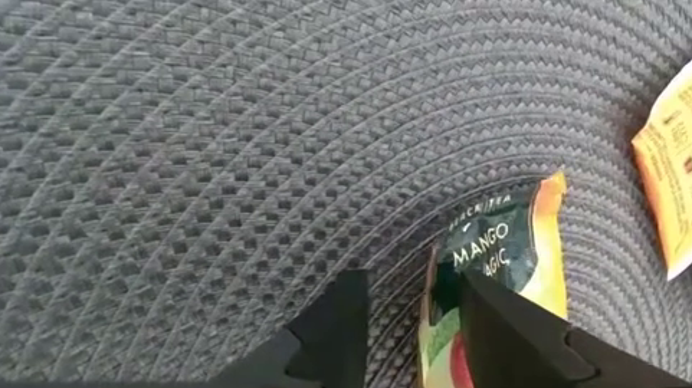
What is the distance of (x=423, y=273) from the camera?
116mm

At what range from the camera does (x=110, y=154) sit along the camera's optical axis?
0.282 ft

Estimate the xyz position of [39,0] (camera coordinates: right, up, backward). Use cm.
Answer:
(-5.0, 3.2, -8.0)

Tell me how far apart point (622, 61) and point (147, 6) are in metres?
0.13

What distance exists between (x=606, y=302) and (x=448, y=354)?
0.254ft

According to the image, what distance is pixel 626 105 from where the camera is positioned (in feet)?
0.46

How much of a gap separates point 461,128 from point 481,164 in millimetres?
11

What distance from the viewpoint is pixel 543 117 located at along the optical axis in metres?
0.12

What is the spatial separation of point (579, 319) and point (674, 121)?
0.07 meters

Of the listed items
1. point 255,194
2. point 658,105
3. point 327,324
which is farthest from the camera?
point 658,105

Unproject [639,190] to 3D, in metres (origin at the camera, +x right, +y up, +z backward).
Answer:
(0.096, 0.001, -0.147)

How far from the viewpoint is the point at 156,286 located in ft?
0.30

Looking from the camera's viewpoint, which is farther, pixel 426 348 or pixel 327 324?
pixel 426 348

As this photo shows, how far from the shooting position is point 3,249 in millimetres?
81

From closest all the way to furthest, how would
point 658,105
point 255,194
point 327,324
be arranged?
point 327,324 < point 255,194 < point 658,105

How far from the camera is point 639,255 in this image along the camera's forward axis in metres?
0.15

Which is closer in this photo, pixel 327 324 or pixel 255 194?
pixel 327 324

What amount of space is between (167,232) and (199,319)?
19 millimetres

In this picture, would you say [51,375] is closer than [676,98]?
Yes

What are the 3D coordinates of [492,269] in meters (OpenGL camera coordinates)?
(0.033, -0.017, -0.103)

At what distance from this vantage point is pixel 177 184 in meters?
0.09

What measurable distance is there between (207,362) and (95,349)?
0.02 m

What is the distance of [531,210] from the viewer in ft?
0.37
